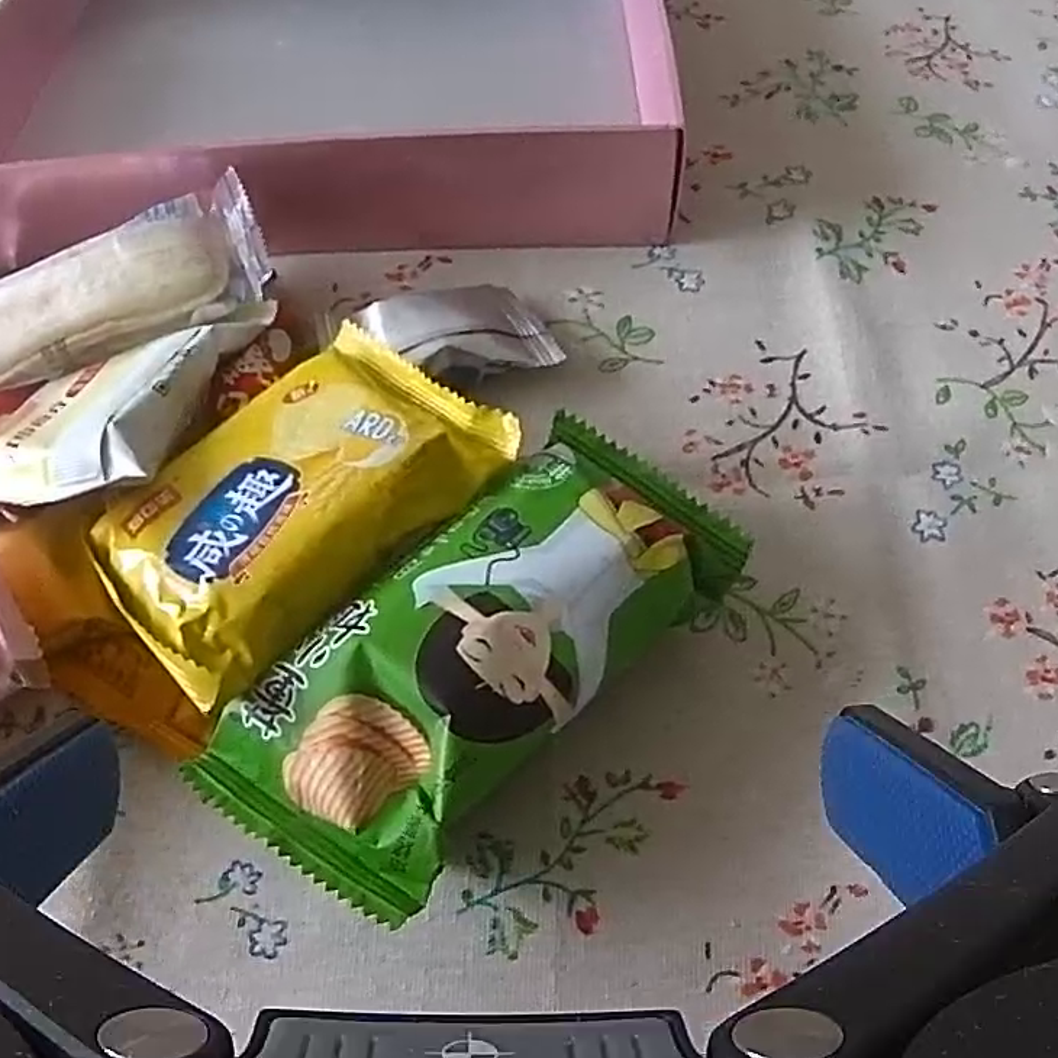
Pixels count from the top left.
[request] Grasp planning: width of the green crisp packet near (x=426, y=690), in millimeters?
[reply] It measures about 46 millimeters.
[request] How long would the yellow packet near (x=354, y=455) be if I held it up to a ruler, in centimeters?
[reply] Roughly 8.4 centimeters at its longest.
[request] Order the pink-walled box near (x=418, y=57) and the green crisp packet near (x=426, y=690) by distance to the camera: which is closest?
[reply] I'd say the green crisp packet.
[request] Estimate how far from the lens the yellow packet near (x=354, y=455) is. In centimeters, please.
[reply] The depth is 22.7 centimeters.
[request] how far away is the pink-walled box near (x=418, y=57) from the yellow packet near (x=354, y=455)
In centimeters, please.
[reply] roughly 23.3 centimeters
